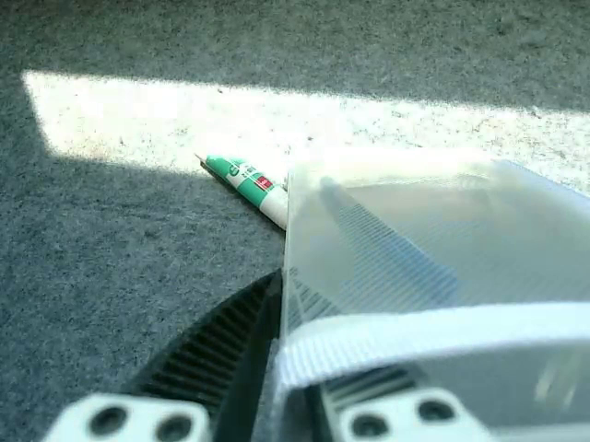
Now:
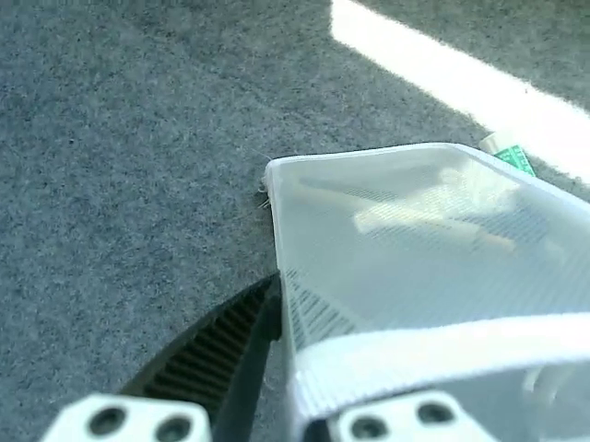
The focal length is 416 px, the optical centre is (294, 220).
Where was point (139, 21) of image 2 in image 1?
out of view
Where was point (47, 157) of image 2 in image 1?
out of view
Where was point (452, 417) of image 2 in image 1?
on the gripper
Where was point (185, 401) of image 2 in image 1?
on the gripper
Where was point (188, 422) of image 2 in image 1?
on the gripper
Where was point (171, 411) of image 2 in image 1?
on the gripper
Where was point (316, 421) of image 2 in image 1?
on the gripper
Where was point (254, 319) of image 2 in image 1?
on the gripper
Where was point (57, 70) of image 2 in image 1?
out of view
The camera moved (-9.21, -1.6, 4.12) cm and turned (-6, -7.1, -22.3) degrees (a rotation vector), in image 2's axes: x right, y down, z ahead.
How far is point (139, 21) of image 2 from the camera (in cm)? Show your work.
Same point in image 1: out of view, so can't triangulate
Estimated depth ≈ 26.9 cm
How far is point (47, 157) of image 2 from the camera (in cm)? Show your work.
Same point in image 1: out of view, so can't triangulate
Estimated depth ≈ 26.6 cm
